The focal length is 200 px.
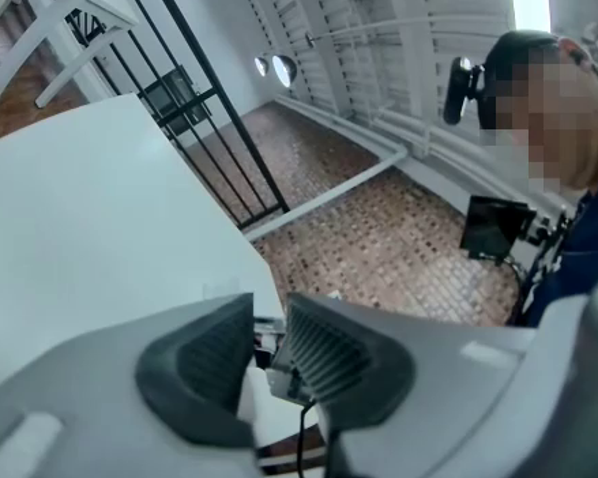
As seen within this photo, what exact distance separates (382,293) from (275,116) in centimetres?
424.5

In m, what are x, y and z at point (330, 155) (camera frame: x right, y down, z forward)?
(0.454, -1.108, 2.657)

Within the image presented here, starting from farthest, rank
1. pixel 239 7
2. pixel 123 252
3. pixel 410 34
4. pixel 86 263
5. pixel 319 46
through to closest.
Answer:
pixel 239 7 > pixel 319 46 > pixel 410 34 > pixel 123 252 > pixel 86 263

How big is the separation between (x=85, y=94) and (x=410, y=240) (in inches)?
114.50

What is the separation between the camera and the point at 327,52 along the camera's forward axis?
232.6 cm

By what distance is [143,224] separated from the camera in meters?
0.246

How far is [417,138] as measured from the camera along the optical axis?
1827 mm

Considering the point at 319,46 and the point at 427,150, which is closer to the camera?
the point at 427,150

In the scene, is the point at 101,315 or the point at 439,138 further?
the point at 439,138

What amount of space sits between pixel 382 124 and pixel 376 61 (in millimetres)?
747

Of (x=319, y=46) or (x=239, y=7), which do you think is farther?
(x=239, y=7)

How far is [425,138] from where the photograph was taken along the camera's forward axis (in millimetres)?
1717

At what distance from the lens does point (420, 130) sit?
1.855 m

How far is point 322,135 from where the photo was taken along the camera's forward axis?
3032mm

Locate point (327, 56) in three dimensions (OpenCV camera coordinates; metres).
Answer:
(0.563, -2.694, 2.376)

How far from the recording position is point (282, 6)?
231.1 centimetres

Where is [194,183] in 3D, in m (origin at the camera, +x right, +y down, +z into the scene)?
(-0.285, -0.146, 0.497)

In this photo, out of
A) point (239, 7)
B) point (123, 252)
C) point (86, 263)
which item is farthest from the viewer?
point (239, 7)

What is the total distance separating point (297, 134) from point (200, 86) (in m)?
3.226

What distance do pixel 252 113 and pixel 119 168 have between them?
18.801 feet

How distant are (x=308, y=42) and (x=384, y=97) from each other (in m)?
1.229

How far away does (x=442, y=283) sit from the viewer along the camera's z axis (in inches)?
55.55

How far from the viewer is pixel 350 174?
233.8 cm
